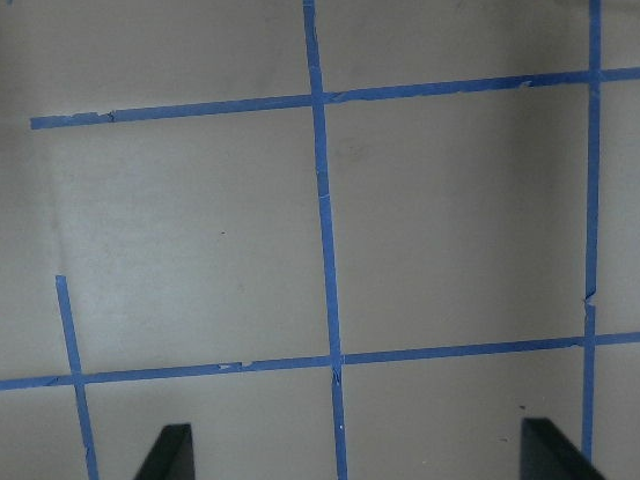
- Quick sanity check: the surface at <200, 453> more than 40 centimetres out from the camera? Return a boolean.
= true
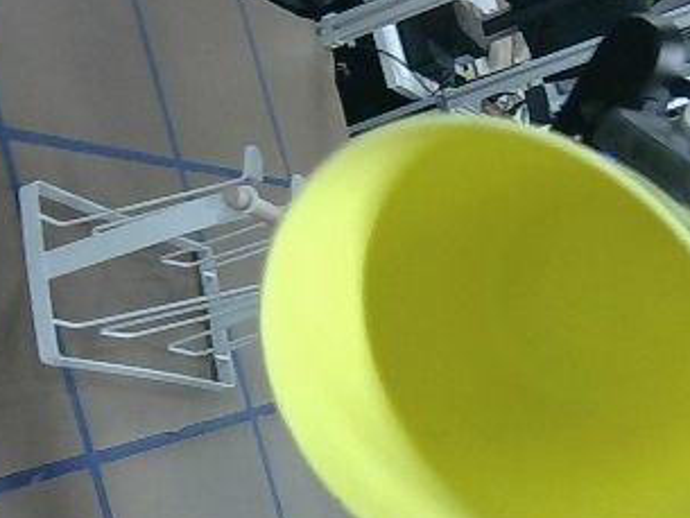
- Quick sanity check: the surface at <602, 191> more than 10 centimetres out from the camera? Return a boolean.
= true
